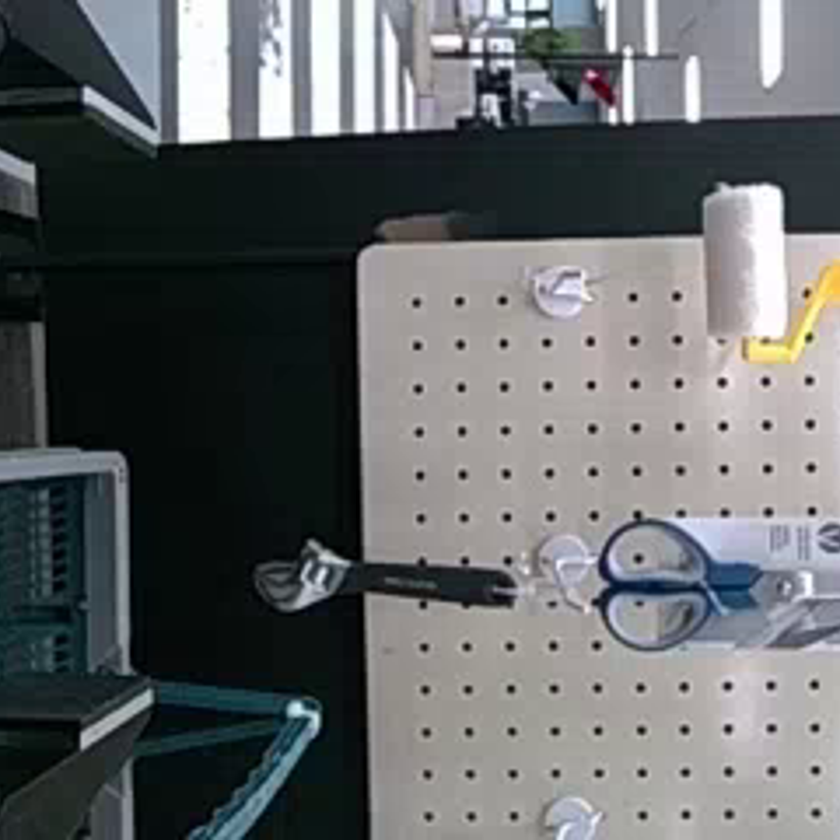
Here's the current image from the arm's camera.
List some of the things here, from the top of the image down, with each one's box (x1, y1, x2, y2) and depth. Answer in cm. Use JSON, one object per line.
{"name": "white pegboard hook", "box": [528, 266, 595, 318], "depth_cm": 50.4}
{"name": "white pegboard hook", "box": [525, 536, 598, 612], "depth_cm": 50.1}

